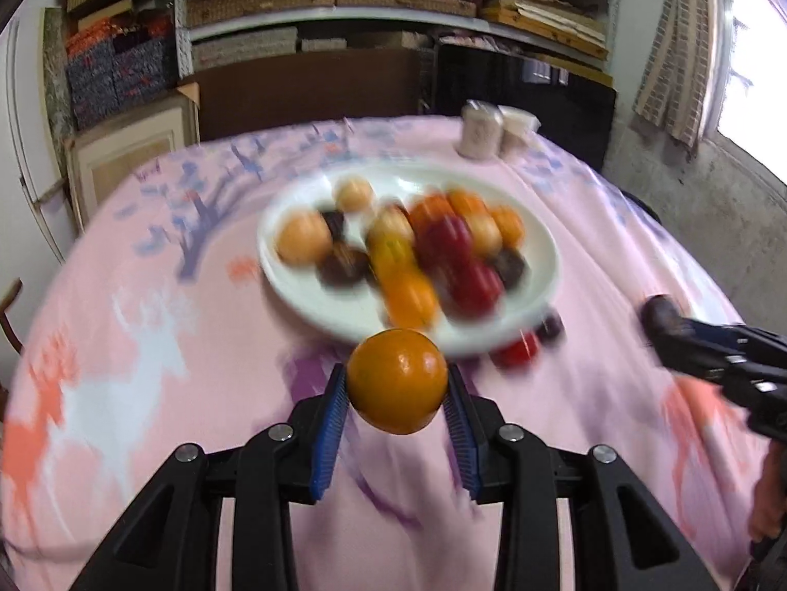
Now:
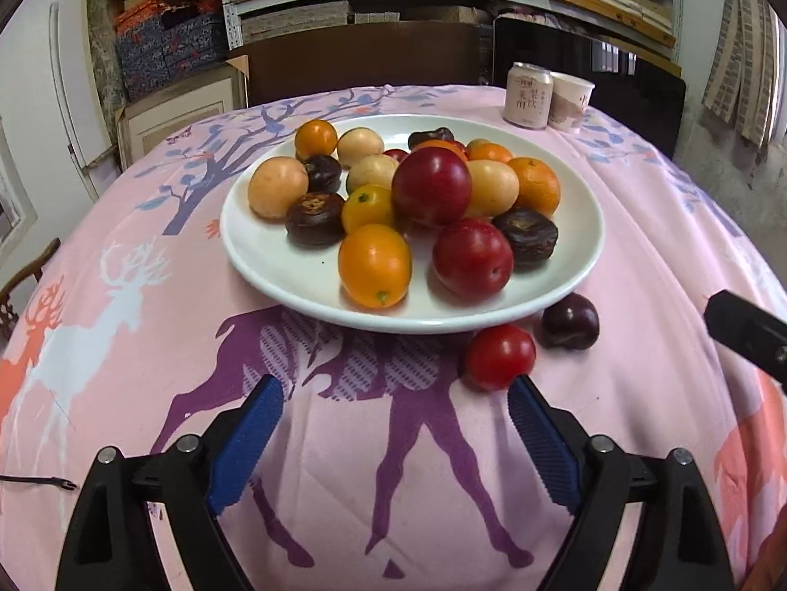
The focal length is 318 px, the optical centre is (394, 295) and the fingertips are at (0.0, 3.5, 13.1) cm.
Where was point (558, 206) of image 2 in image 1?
[524, 241]
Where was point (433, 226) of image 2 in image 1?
[448, 270]
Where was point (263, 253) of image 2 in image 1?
[310, 297]
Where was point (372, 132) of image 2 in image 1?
[364, 181]
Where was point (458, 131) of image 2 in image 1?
[432, 177]
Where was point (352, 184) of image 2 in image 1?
[375, 238]
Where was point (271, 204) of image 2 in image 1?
[303, 253]
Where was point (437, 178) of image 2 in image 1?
[453, 239]
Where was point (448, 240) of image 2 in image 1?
[463, 281]
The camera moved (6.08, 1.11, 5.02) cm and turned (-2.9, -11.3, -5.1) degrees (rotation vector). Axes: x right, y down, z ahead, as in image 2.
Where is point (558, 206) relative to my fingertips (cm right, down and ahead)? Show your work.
Match in image 1: (524, 241)
Lens distortion: too large to triangulate
Depth by eye ≈ 20.4 cm
Right of the camera ≈ 12.0 cm
Down from the camera ≈ -6.5 cm
From the fingertips = (right, down, depth) - fingertips = (12.0, -6.5, 20.4) - (0.0, 3.5, 13.1) = (12.0, -10.0, 7.3) cm
Would closing now pinch that exact spot? no
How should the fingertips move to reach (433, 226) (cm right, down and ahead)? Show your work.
Match in image 1: (448, 270)
Lens distortion: small
Corrected for the turn = (448, 270) rotated by (2.9, 11.3, 5.1) degrees = (519, 260)
Disparity in x = 519 - 433 = 86 px
Pixels from centre = 519 - 394 = 125 px
Depth = (focal length * move right - pixels from centre * move ahead) / disparity = (318 * 6.08 - 125 * 5.02) / 86 = (1933.44 - 627.5) / 86 = 1305.94 / 86 = 15.2 cm
Right of the camera = (x - centre x) * depth / focal length = (433 - 394) * 15.2 / 318 = 1.9 cm
Down from the camera = (y - centre y) * depth / focal length = (226 - 295) * 15.2 / 318 = -3.3 cm
From the fingertips = (right, down, depth) - fingertips = (1.9, -3.3, 15.2) - (0.0, 3.5, 13.1) = (1.9, -6.8, 2.1) cm
Would closing now pinch that exact spot? no
